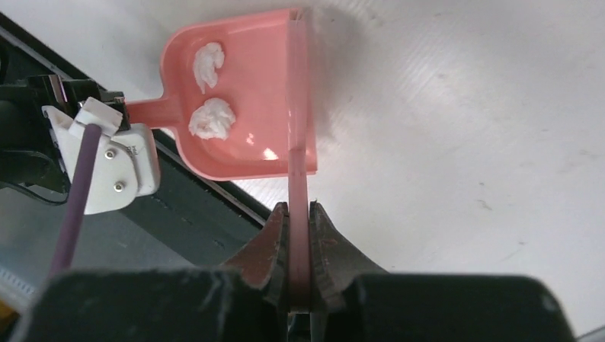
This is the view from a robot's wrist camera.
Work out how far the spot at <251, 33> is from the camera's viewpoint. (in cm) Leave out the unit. 30.5
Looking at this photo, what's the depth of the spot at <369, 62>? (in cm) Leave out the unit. 30.2
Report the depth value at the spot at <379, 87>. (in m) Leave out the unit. 0.309
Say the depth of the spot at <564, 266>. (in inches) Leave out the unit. 13.5
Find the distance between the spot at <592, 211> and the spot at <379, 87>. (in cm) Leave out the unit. 23.7
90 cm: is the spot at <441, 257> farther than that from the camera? no
